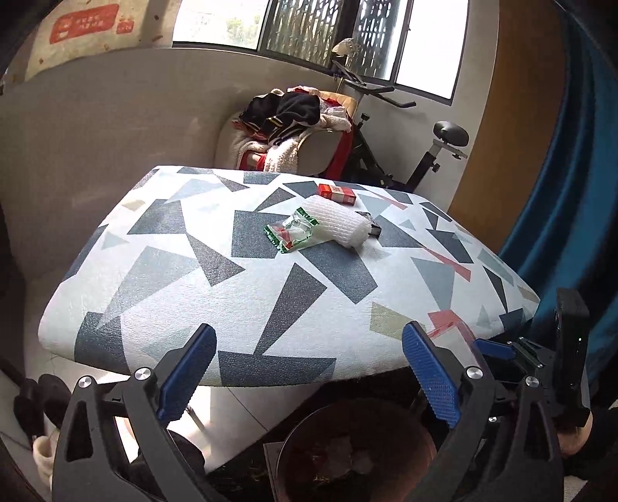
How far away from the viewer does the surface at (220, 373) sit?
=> Roughly 19.6 cm.
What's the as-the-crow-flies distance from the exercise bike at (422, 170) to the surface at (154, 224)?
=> Roughly 123.7 cm.
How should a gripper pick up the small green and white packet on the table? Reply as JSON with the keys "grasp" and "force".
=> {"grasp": "pinch the packet from both sides", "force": "light"}
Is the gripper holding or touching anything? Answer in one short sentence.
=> The gripper is open and isn't holding anything.
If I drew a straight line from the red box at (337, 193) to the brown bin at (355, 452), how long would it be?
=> Roughly 60.3 cm.
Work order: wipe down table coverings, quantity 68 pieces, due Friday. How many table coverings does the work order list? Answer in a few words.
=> 68 pieces
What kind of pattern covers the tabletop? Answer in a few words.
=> Scattered geometric shapes on white
